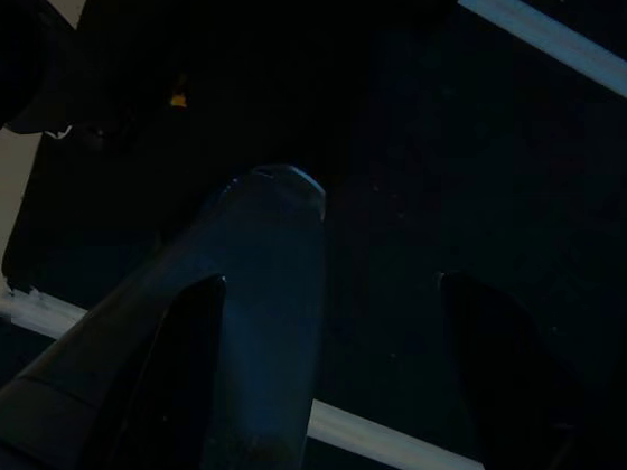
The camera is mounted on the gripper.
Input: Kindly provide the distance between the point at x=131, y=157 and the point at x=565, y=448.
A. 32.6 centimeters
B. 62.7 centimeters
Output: B.
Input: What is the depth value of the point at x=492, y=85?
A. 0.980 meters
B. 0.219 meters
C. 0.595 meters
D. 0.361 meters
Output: C.
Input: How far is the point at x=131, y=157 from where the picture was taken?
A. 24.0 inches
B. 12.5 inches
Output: A.
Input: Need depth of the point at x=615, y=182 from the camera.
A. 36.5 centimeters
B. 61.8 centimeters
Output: B.
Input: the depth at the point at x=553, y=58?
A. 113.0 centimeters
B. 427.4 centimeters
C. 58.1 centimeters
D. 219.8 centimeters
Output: C.
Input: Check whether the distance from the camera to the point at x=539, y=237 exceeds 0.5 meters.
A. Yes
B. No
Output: A.
